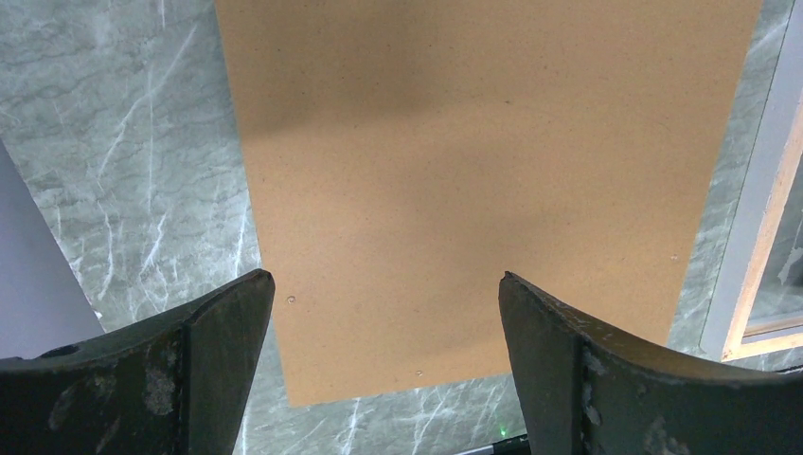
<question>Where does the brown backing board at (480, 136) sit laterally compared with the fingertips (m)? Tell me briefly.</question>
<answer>0.052 m to the right, approximately.</answer>
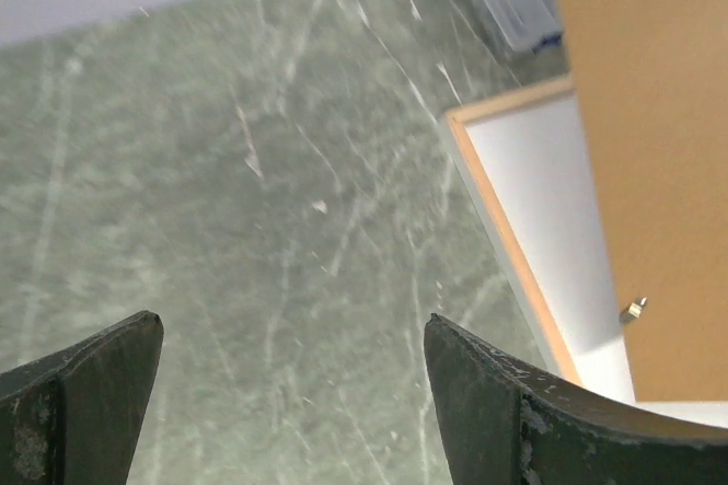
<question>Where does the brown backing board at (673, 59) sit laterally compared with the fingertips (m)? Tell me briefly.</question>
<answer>0.215 m to the right, approximately.</answer>
